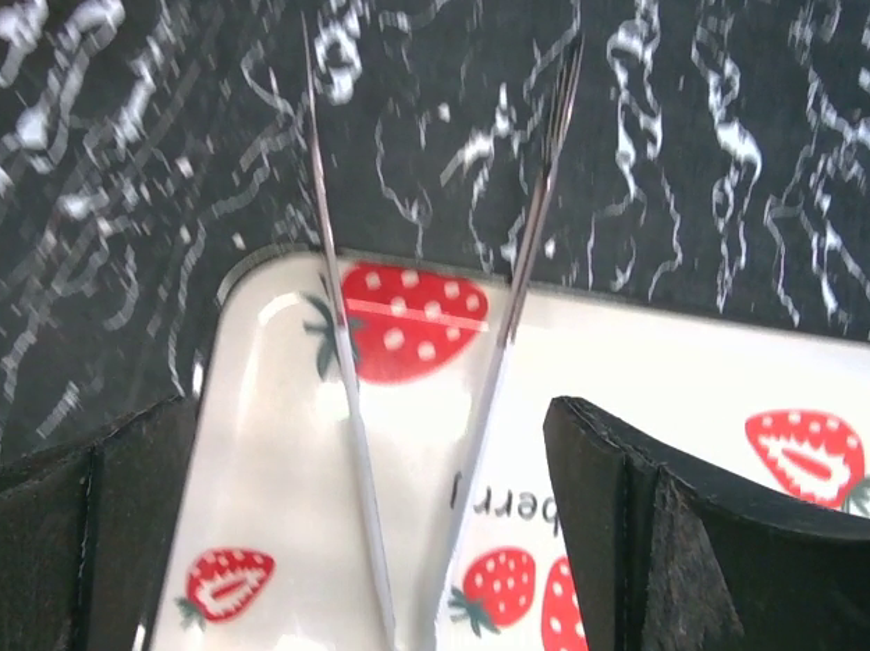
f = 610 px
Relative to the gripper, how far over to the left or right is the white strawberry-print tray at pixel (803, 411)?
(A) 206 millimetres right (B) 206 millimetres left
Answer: (A)
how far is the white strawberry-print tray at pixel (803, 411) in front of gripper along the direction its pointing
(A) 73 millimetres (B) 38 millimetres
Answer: (A)
